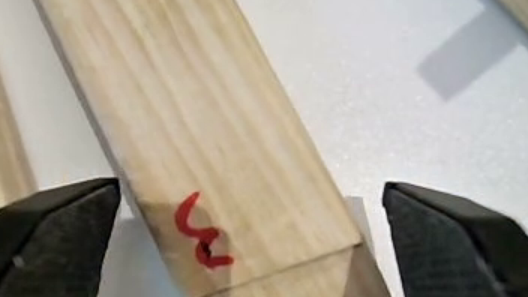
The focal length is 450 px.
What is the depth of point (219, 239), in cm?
9.1
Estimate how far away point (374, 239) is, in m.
0.11
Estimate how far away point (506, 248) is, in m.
0.06
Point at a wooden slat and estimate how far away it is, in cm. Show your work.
Position in the image: (213, 149)
Edges: (105, 135), (261, 53)
Span in the image = √((261 - 105)² + (135 - 53)²) = 176 px
Actual span ≈ 3.8 cm
Distance = focal length · actual span / span in the image = 450 · 3.8 / 176 = 9.7 cm
